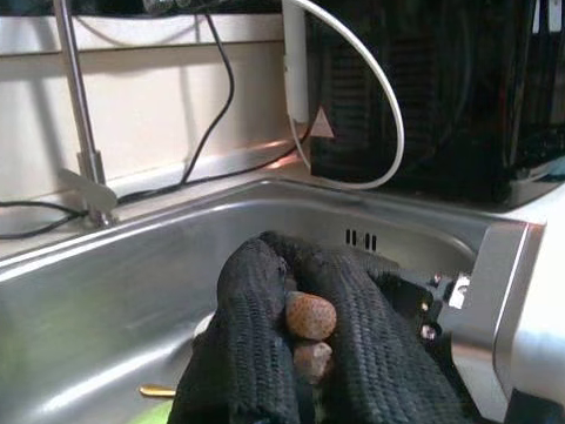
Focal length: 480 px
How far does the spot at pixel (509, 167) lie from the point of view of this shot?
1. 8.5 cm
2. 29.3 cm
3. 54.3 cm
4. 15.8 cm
3
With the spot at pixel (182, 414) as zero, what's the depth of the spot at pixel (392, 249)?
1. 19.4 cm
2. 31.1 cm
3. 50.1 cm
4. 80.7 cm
3
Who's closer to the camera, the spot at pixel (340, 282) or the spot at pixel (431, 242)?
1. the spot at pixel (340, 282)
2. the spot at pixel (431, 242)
1
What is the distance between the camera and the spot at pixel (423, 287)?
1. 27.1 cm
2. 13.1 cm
2
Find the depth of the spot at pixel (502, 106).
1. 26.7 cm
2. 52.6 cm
2
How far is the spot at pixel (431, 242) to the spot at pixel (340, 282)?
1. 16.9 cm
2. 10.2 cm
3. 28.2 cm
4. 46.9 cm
4
